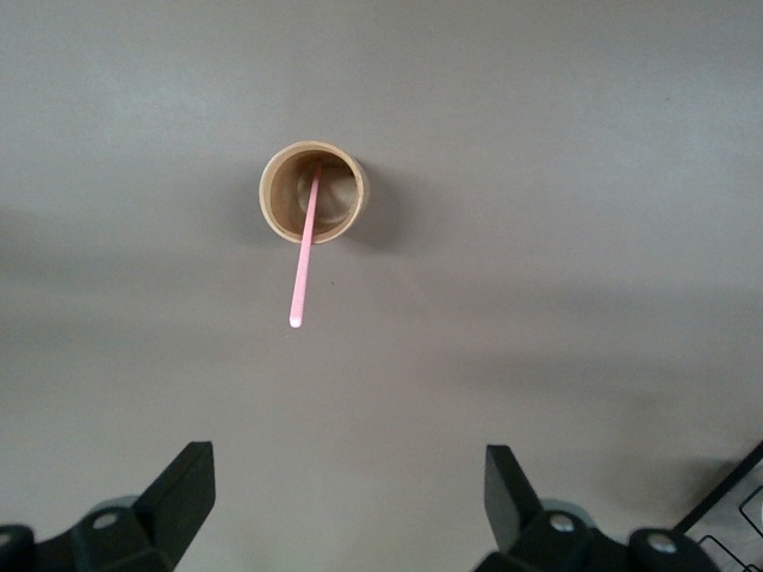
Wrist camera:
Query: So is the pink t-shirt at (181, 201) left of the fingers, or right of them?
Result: No pink t-shirt in view, so I can't say.
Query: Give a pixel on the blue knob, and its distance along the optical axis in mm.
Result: I can't spot any blue knob.
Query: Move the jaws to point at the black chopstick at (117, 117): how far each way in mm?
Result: I'd need a view that shows the black chopstick, and this one doesn't.
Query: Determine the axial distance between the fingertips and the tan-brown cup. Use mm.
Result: About 271 mm.
